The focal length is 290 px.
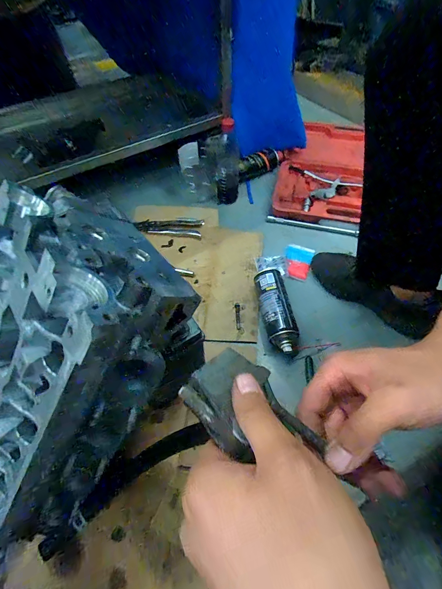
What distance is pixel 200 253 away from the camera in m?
0.738

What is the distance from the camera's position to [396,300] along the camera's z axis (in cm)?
55.5

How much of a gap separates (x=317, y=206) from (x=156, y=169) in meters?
0.463

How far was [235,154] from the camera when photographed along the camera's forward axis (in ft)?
2.812

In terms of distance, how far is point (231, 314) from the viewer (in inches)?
25.31

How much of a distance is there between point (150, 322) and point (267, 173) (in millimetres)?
825

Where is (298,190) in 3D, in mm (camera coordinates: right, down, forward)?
(230, -312, 855)

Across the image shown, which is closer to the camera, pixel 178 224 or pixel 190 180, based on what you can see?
pixel 178 224

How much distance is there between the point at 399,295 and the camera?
54.8 cm

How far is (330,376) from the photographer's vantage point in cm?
23.2

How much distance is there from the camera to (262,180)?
915mm

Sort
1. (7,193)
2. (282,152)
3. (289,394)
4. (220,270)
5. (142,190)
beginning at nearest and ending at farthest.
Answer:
(7,193), (289,394), (220,270), (142,190), (282,152)

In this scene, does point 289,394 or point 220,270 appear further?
point 220,270

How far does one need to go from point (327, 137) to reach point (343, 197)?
32.6 cm

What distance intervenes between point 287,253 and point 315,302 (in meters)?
0.144

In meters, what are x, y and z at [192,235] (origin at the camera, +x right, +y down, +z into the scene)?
(-0.076, -0.157, 0.768)

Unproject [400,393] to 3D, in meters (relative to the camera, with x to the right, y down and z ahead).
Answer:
(0.117, 0.064, 0.187)

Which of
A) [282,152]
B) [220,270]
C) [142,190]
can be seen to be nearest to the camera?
[220,270]

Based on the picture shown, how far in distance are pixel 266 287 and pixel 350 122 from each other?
2.497 feet

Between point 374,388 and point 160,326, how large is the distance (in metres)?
0.181

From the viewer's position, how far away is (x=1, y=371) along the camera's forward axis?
257 mm

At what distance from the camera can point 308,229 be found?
784 mm

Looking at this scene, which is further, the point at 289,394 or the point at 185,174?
the point at 185,174
